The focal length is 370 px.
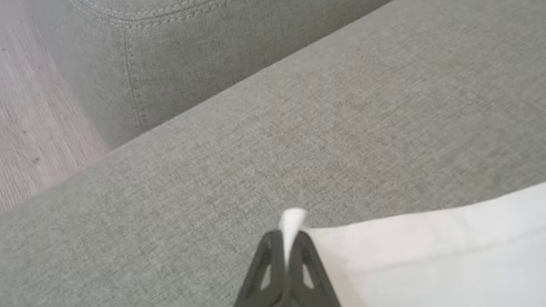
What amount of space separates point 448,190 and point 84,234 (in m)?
0.15

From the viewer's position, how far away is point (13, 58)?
0.79 metres

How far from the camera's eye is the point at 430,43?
203 millimetres

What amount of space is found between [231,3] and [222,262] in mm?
231

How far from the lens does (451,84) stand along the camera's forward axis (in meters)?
0.18

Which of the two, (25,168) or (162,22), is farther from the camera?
(25,168)

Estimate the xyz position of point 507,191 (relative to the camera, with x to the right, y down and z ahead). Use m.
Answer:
(0.092, 0.014, 0.138)

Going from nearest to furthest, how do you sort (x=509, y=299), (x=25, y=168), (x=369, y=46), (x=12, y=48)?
(x=509, y=299), (x=369, y=46), (x=25, y=168), (x=12, y=48)

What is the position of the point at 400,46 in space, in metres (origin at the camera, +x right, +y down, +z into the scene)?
(0.069, -0.057, 0.205)

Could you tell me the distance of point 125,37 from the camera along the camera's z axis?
29.5 centimetres

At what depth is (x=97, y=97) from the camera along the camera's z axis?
334 mm

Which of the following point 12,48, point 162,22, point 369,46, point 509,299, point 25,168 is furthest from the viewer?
point 12,48

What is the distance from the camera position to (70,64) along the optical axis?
1.135ft

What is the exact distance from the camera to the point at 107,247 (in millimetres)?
144

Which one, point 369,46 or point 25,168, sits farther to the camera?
point 25,168

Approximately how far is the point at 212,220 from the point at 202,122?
0.196 feet

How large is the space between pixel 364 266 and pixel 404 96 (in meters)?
0.09

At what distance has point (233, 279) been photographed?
0.13 meters

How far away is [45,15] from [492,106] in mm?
380

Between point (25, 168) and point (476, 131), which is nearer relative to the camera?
point (476, 131)

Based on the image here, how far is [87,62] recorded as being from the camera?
0.32 meters

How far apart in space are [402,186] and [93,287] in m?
0.13

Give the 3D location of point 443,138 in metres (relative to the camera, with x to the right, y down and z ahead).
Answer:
(0.074, -0.006, 0.158)
